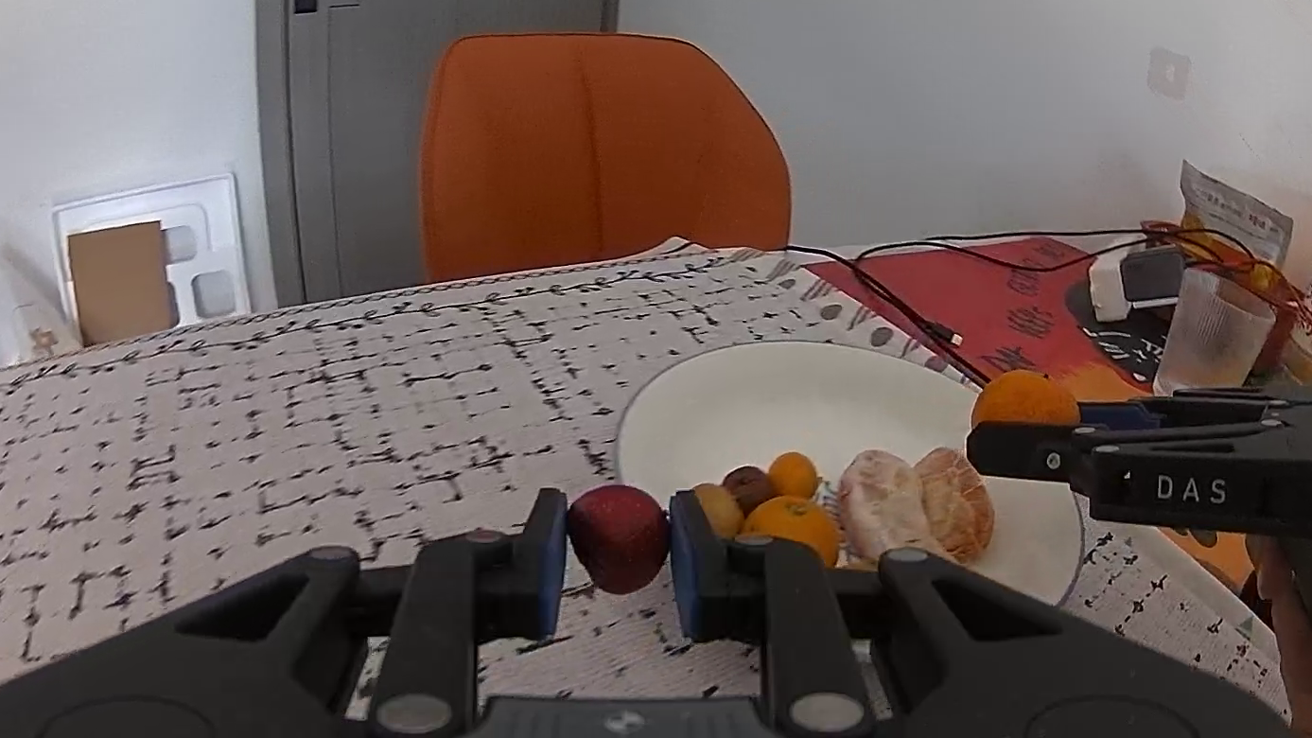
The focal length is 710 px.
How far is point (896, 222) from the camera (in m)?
1.044
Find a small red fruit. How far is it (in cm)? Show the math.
Pixel: (616, 526)
Opposite edges: (593, 490), (650, 581)
Apparent size = √((650 - 593)² + (581 - 490)²) = 107 px
True size ≈ 2.1 cm
Distance = focal length × true size / apparent size = 710 × 2.1 / 107 = 13.9 cm
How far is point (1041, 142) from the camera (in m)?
0.775
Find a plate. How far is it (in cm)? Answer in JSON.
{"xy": [731, 407], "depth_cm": 33.2}
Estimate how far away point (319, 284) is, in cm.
158.1
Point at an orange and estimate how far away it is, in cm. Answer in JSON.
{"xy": [789, 518], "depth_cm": 24.6}
